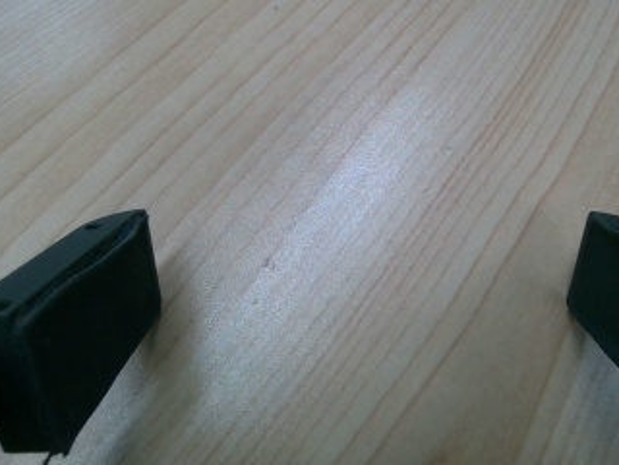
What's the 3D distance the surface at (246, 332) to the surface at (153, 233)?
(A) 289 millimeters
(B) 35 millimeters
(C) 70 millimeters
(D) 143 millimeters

B

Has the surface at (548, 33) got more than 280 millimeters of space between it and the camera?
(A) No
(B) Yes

A

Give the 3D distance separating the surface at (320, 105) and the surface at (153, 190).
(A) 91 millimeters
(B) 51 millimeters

B

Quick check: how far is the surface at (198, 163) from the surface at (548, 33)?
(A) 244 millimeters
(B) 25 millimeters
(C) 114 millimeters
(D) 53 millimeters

C

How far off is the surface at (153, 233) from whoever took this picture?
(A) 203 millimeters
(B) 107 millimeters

B

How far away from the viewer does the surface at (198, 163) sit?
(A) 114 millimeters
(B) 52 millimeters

A

